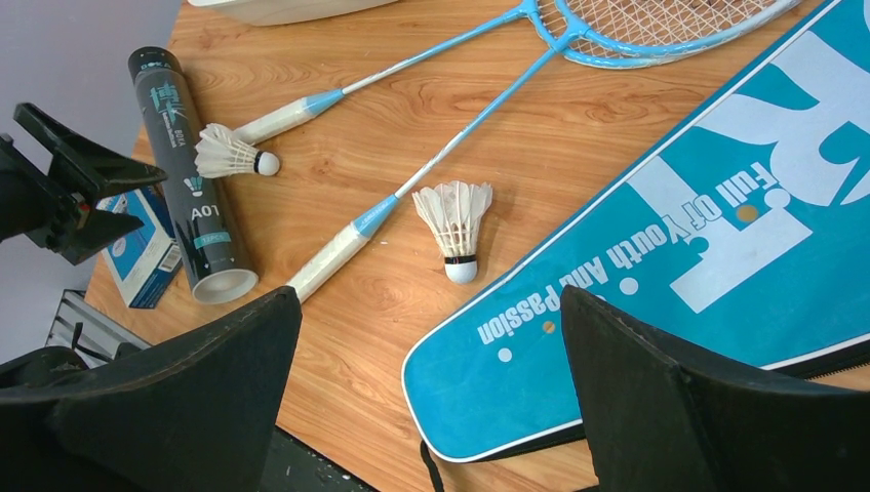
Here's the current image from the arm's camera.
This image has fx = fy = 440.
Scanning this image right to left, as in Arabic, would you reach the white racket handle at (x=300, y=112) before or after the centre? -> after
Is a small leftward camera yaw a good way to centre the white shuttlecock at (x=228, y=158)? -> yes
